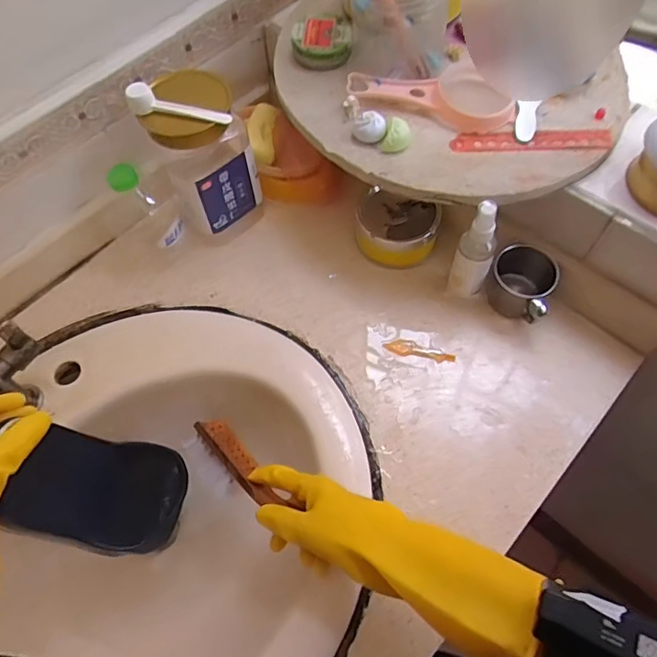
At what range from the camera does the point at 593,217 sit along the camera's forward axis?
20.39 inches

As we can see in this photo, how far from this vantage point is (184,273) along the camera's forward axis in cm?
63.5

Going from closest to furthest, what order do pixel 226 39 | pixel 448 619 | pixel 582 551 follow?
1. pixel 448 619
2. pixel 226 39
3. pixel 582 551

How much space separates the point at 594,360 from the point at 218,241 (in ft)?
1.522

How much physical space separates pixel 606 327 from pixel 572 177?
0.594ft

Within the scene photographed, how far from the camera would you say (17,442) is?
37.1 centimetres

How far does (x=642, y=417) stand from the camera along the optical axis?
28.32 inches

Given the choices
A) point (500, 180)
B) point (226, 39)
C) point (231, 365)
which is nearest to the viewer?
point (500, 180)

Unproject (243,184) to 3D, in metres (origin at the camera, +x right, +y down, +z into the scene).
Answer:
(-0.101, -0.172, 0.609)

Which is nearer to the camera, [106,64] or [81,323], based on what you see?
[106,64]

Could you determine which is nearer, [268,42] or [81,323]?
[81,323]

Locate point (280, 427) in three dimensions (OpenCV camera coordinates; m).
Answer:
(-0.051, 0.106, 0.544)

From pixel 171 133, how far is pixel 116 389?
28.2 centimetres

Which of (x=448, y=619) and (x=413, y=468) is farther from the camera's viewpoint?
(x=413, y=468)

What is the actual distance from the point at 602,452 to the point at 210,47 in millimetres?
824

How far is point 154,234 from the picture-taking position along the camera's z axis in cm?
62.8

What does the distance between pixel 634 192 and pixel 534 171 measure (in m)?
0.099

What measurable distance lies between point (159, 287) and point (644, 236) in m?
0.531

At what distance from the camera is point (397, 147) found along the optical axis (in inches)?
20.49

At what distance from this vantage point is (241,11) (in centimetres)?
63.3

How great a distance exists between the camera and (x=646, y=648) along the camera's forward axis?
0.276 meters

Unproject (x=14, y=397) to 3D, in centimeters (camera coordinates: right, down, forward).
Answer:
(-26.0, 5.7, 42.3)

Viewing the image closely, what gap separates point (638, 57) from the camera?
84.5 centimetres
